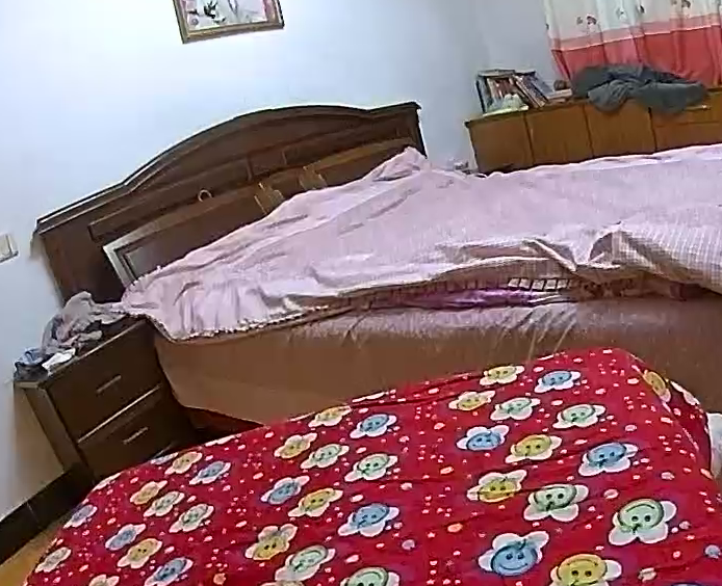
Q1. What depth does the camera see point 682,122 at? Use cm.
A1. ~296.0cm

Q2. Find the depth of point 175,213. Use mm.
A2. ~2478mm

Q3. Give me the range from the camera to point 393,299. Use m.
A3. ~1.355m

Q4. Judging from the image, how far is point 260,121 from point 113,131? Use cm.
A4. ~67.6cm

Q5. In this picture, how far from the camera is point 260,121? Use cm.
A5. ~279.6cm

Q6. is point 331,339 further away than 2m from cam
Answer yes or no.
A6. No

